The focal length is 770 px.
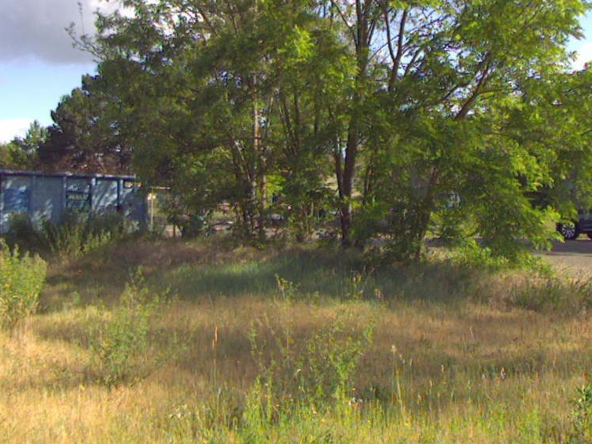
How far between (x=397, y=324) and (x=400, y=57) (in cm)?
733

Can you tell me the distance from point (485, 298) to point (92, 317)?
17.1ft

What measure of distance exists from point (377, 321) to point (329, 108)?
20.5 feet

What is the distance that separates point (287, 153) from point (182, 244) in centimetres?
251

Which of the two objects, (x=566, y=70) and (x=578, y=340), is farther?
(x=566, y=70)

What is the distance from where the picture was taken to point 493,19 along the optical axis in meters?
10.7

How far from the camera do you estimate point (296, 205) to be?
16.8 metres

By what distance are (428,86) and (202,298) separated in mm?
4432

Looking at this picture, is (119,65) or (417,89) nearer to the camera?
(417,89)

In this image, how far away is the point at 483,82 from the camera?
40.3 feet

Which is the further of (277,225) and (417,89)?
(277,225)

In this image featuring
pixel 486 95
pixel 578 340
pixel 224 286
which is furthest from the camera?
pixel 486 95

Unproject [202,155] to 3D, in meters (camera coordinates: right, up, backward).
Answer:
(-2.02, 1.37, -16.35)

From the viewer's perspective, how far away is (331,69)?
1135 cm

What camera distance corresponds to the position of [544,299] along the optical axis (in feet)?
34.4

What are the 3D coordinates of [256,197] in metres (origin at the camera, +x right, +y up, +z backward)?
(-0.95, 0.56, -18.20)

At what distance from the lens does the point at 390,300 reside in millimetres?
10225

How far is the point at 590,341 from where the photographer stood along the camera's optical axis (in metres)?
7.75

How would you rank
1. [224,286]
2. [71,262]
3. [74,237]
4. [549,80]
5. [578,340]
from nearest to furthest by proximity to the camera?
1. [578,340]
2. [224,286]
3. [549,80]
4. [71,262]
5. [74,237]

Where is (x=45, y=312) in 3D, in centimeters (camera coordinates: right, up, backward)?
(-287, -100, -870)

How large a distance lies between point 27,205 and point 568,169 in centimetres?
1172

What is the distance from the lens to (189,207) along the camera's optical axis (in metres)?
18.0

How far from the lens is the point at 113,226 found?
1610cm
